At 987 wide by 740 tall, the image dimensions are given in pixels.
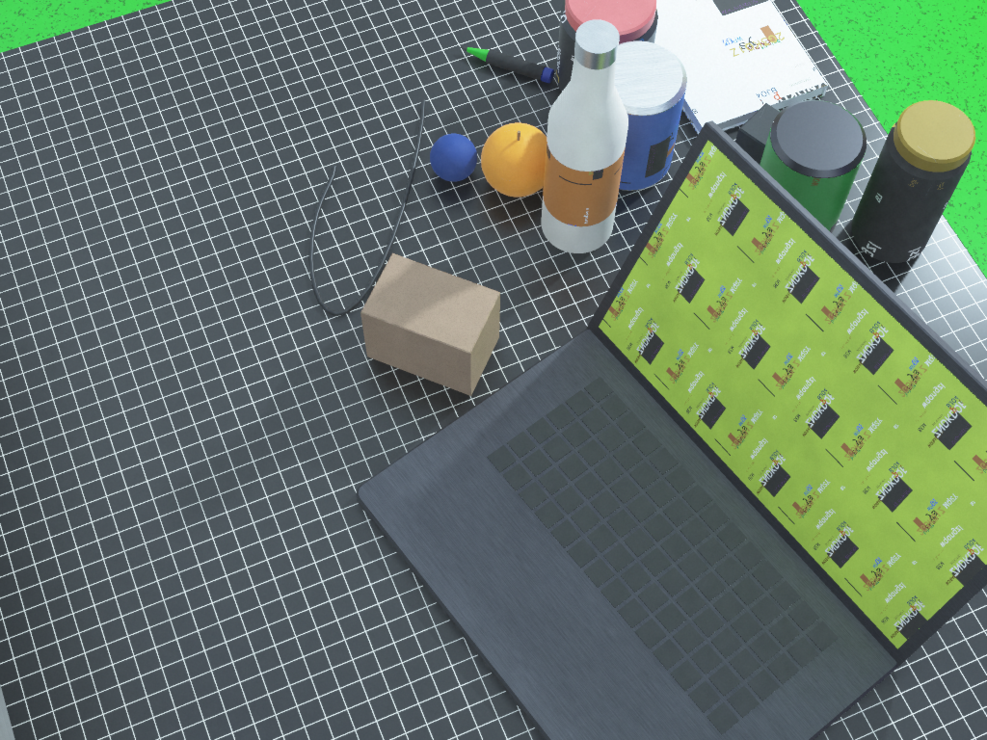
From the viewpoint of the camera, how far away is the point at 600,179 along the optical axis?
1067 millimetres

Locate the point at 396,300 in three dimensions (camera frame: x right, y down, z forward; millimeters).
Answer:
(-73, -52, 1051)

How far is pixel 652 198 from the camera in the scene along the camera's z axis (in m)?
1.181

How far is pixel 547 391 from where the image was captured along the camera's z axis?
1083mm

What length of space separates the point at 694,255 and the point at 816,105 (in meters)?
0.182

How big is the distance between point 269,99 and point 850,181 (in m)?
0.500

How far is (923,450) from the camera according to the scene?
3.013 feet

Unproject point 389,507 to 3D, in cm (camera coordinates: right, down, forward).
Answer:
(-7.7, 10.2, 103.8)

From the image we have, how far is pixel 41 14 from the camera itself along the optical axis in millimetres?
2154

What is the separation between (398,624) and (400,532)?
0.220 feet

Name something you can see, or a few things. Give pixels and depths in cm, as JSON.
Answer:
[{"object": "can", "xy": [649, 110], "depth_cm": 108.9}]

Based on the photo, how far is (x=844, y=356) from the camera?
94.1 centimetres

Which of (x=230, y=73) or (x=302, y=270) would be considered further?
(x=230, y=73)

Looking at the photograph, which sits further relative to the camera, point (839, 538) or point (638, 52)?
point (638, 52)

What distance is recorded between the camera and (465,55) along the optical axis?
1251 mm

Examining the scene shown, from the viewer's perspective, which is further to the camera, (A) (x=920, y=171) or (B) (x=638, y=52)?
(B) (x=638, y=52)

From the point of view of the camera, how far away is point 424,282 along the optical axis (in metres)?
1.059

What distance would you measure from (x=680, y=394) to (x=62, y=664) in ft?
1.604
